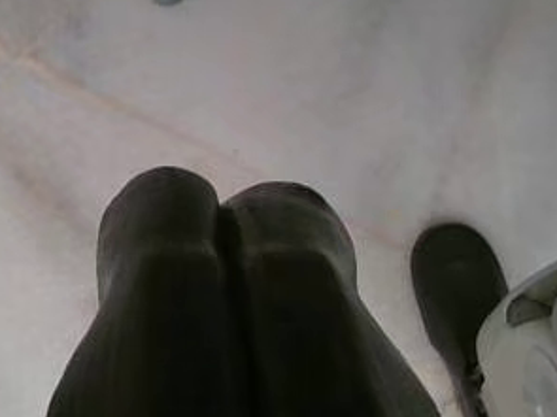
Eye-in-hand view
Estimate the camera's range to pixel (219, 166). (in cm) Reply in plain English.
From the viewpoint of this photo, pixel (219, 166) is 64.7 cm away.
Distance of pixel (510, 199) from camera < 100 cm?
Yes
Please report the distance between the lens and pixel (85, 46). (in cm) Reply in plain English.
The depth of pixel (85, 46) is 64.4 cm.
